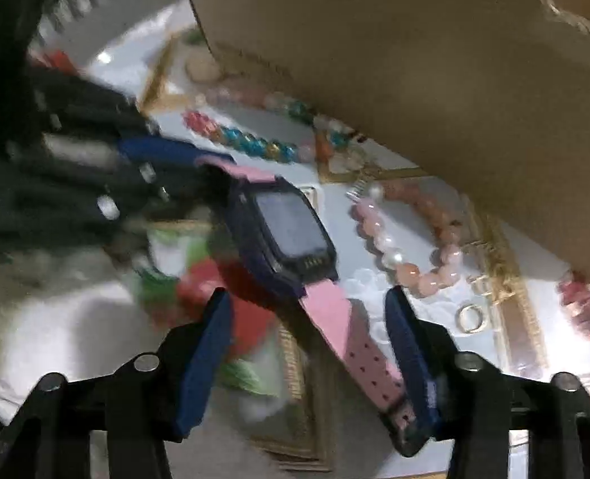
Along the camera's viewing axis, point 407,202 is seventeen centimetres out.
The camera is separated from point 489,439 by five centimetres.
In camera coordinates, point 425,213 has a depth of sixteen centimetres.
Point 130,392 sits seven centimetres from the camera.
